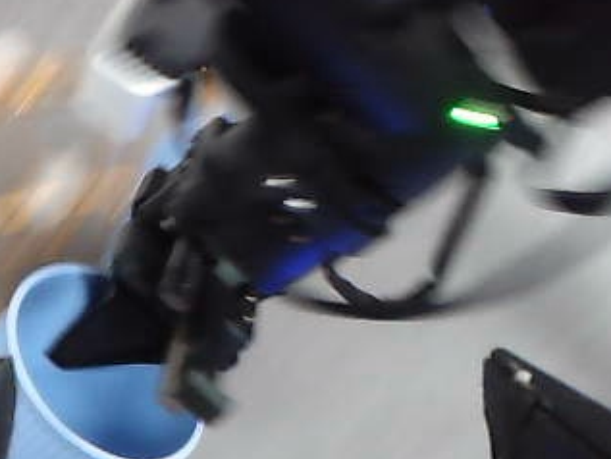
Compared to the spot at pixel 64,336, how much farther from the lens is the spot at pixel 529,355? Report lengths in cm. Roughly is fine.
My estimate is 25 cm.
Distance from the spot at pixel 295,174 to the spot at pixel 529,355? Report lengths in cm. Roughly is fine.
approx 38 cm
Depth to the spot at pixel 295,174, please. Report lengths in cm. Roughly is fine.
Estimated at 32 cm.
How far is the spot at pixel 20,213 from where the picture was taken? Report lengths in cm. Roughly is fine.
About 59 cm.
Please tell me the depth of the spot at pixel 211,228 as seen from the camera. Report lengths in cm. Roughly is fine.
Close to 35 cm.
Estimate the true distance between the spot at pixel 211,228 and the spot at pixel 588,303. Report lengths in cm. Roughly is fine.
I get 43 cm.
Depth to the spot at pixel 326,236, please. Report lengths in cm. Roughly is fine.
It's 33 cm away.
how far away is the spot at pixel 588,303 from the camera in this shot
Report lengths in cm. Roughly is fine.
Roughly 70 cm.
